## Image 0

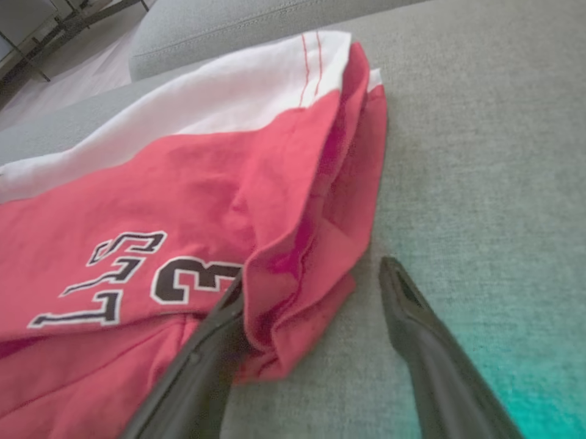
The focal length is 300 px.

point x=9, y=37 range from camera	1.94 m
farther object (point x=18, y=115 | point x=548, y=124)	point x=18, y=115
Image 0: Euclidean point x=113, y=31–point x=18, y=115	0.75 m
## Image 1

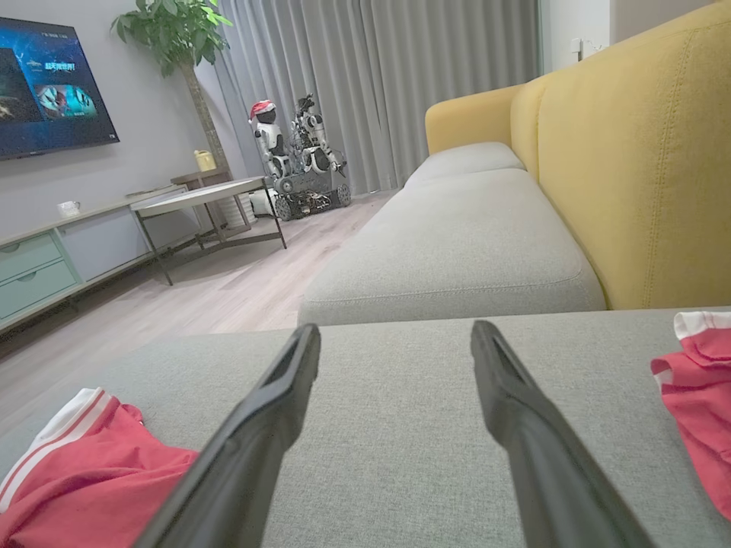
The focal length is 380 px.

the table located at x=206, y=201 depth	2.27 m
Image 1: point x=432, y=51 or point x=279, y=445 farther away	point x=432, y=51
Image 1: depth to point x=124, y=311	2.07 m
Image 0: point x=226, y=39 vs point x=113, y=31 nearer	point x=226, y=39
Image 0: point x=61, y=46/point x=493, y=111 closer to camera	point x=493, y=111
